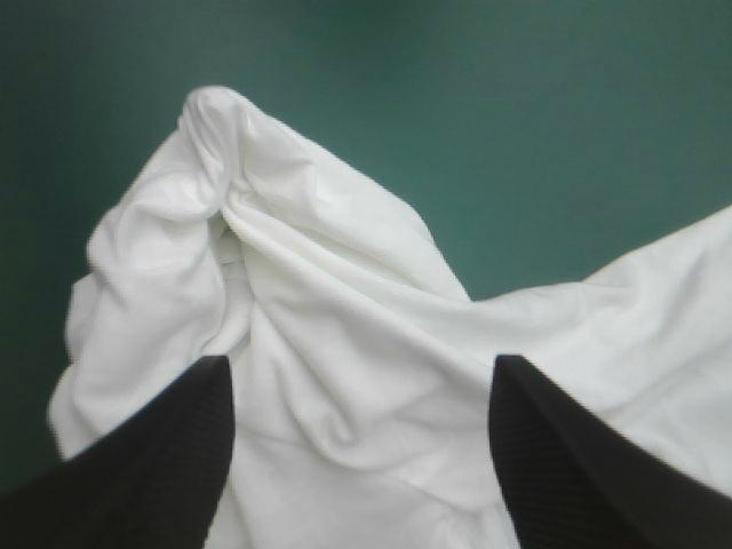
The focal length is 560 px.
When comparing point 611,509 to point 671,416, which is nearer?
point 611,509

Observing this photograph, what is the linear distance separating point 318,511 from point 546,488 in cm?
18.5

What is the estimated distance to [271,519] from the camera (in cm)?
24.7

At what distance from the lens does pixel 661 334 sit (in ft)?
0.960

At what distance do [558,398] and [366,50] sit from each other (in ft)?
0.810

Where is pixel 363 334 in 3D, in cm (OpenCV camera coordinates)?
(0.1, 4.1, 26.3)

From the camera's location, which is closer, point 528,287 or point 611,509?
point 611,509

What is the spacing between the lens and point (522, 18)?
323 mm

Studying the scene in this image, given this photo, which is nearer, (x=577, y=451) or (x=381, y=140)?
(x=577, y=451)

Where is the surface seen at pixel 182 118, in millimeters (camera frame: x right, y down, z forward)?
(-86, -62, 274)

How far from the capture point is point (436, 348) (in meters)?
0.268

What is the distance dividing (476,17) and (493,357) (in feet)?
0.615

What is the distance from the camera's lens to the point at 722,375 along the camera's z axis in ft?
0.959

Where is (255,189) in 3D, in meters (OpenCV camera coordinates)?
(-0.049, -0.027, 0.265)

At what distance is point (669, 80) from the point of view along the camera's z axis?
12.92 inches

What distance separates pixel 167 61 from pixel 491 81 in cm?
17.0

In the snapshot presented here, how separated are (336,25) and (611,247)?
18.7 centimetres

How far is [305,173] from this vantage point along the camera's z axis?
0.264m

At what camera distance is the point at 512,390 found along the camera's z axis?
4.08 inches

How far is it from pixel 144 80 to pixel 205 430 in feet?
0.752

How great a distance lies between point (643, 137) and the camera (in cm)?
31.7
